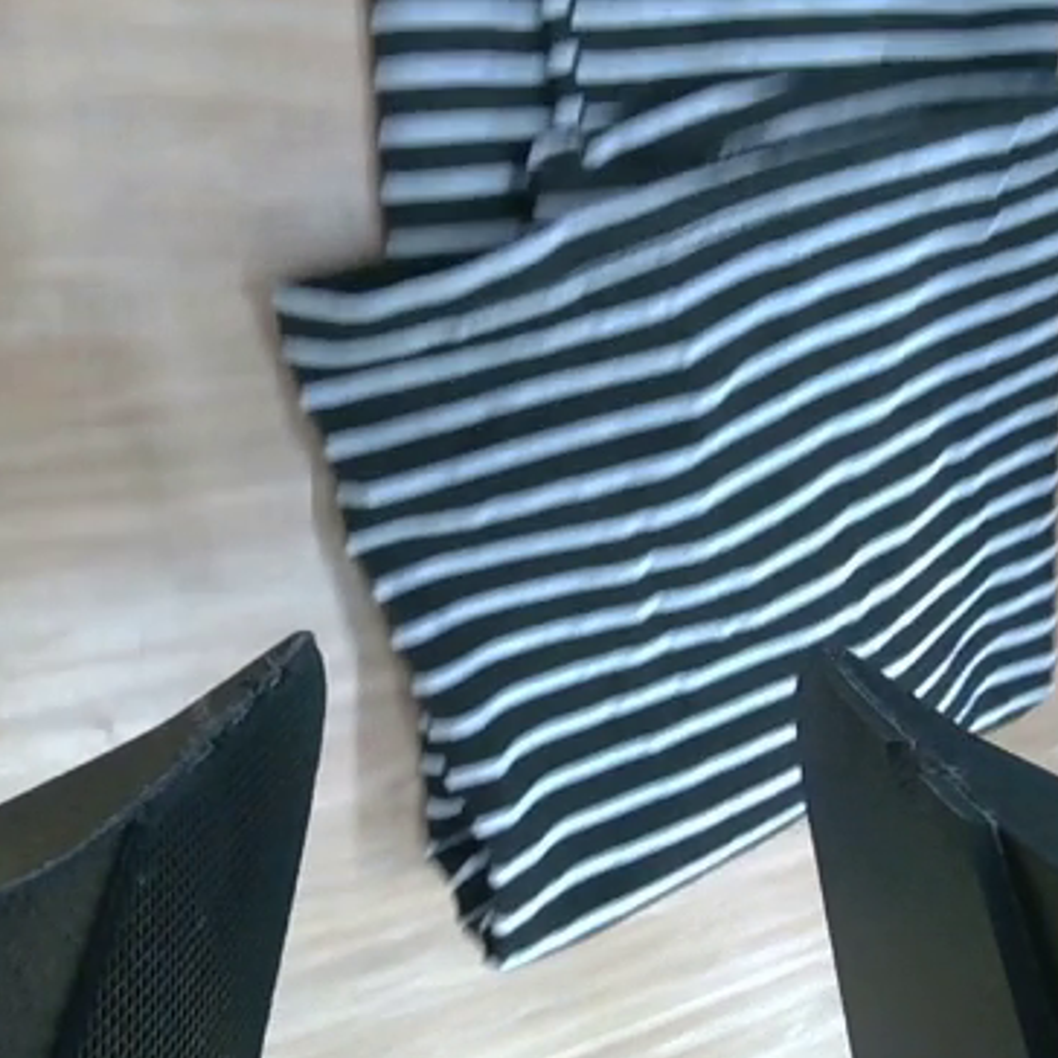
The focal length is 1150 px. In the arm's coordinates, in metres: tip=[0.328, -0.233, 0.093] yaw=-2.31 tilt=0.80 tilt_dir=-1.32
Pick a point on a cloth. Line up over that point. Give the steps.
Cloth: pixel (684, 396)
Spot straight below the gripper: (381, 547)
Error right in the image ≈ 0.059 m
Error up in the image ≈ 0.024 m
Image right, in the arm's axes = (cos(yaw), sin(yaw)) = (cos(-2.31), sin(-2.31)) = (-0.674, -0.739)
Image up, in the arm's axes = (-sin(yaw), cos(yaw)) = (0.739, -0.674)
Move = error right × image right + error up × image up = 0.059 × (-0.674, -0.739) + 0.024 × (0.739, -0.674) = (-0.022, -0.060) m
Target = tip + move = (0.328, -0.233) + (-0.022, -0.060) = (0.306, -0.293) m
Length of the move = √((-0.022)² + (-0.060)²) = 0.064 m
Lined up before the move (within 0.02 m)? 0.064 ≥ 0.02, so no
